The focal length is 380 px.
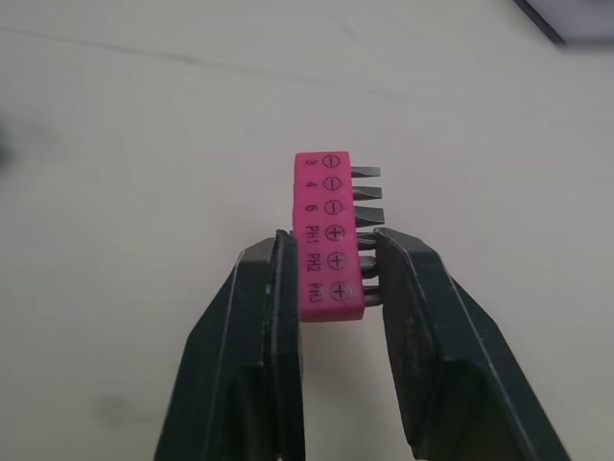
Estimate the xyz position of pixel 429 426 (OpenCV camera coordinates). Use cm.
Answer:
(2.0, 3.2, 6.3)

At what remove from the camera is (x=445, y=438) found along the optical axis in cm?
6.2

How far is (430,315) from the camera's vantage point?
0.06m

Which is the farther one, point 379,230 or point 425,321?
point 379,230

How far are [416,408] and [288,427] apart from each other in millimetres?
23

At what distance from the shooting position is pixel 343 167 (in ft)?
0.35

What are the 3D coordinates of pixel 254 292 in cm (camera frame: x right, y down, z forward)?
(-0.9, 1.0, 6.6)

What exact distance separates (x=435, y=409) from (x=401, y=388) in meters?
0.01

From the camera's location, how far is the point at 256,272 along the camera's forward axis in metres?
0.07

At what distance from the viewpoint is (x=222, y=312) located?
63 mm

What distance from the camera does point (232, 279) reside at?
6.9cm

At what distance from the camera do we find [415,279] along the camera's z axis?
68 millimetres

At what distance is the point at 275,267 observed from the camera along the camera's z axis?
0.07 m

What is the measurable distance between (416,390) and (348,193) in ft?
0.18

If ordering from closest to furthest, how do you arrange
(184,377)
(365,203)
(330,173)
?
1. (184,377)
2. (330,173)
3. (365,203)

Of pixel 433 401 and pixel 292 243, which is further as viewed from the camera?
pixel 292 243
